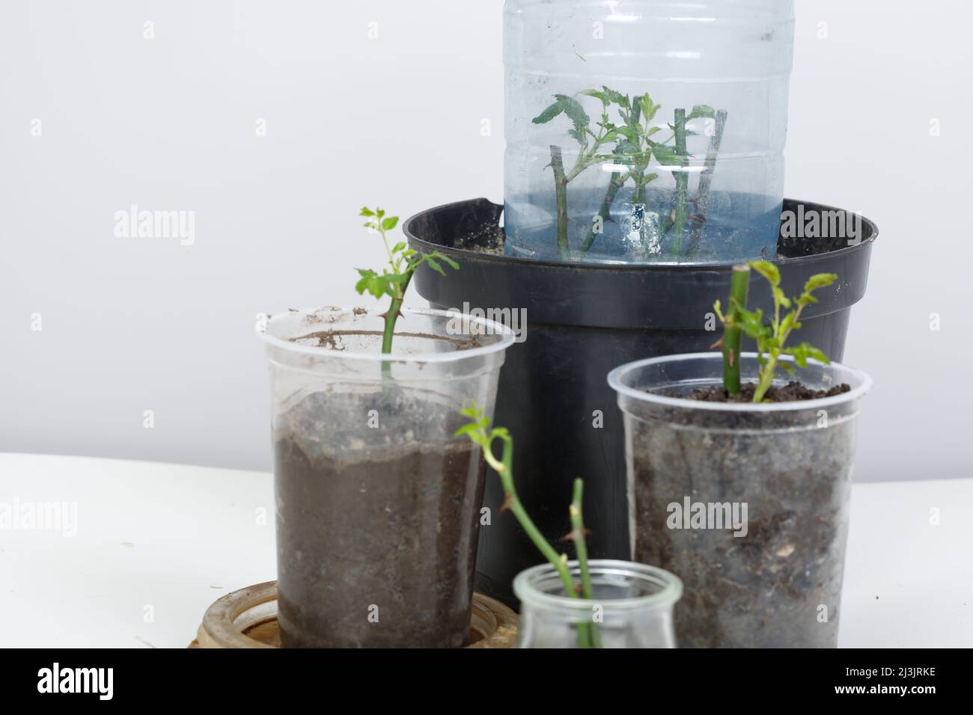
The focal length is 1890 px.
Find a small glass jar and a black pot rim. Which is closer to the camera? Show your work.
Small glass jar: pixel (603, 614), depth ≈ 63.0 cm
Black pot rim: pixel (636, 267), depth ≈ 74.0 cm
Compare the depths: 63.0 < 74.0
Closer: small glass jar
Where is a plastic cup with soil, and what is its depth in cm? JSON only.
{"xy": [378, 474], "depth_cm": 70.0}
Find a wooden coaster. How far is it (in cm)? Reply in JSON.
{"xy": [265, 633], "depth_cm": 77.3}
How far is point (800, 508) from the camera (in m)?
0.672
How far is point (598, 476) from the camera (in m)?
0.775
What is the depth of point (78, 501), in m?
0.979
